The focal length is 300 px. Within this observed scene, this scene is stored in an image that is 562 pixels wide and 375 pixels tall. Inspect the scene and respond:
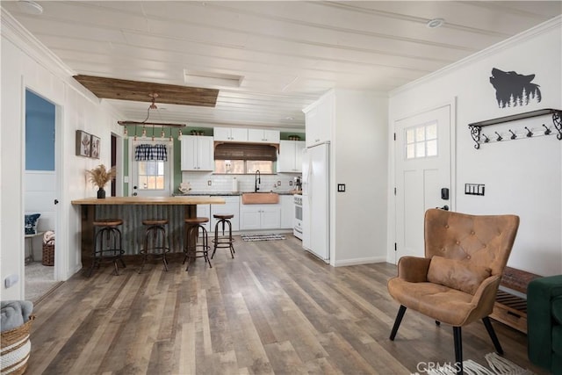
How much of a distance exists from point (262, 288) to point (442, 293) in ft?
6.25

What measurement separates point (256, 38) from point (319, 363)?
269cm

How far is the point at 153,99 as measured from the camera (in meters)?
4.56

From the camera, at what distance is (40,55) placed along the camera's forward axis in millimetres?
2979

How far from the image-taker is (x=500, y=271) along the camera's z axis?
2.04 m

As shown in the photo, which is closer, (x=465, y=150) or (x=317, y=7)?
(x=317, y=7)

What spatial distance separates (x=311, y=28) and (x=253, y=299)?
2627 mm

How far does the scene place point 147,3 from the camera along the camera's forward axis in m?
2.21

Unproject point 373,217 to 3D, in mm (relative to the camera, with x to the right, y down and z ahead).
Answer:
(1386, 447, 4480)

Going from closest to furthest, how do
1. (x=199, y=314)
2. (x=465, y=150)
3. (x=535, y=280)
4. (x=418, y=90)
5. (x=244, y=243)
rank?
(x=535, y=280) → (x=199, y=314) → (x=465, y=150) → (x=418, y=90) → (x=244, y=243)

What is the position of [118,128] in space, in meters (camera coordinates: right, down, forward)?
(-3.27, -1.19, 6.04)

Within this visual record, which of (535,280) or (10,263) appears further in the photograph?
(10,263)

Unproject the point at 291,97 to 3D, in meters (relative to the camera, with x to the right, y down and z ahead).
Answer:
(0.17, -1.41, 4.68)

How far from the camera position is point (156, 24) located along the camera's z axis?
250 centimetres

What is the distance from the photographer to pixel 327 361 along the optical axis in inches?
79.4

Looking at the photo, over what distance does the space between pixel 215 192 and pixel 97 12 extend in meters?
5.09

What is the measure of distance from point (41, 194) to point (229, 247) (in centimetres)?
294

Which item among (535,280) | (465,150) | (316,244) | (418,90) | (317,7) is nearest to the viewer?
(535,280)

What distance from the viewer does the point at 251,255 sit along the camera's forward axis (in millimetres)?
4945

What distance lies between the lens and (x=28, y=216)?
429cm

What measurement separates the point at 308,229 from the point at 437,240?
2699 mm

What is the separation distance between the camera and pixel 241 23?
2479 millimetres

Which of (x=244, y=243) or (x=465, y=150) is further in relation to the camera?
(x=244, y=243)
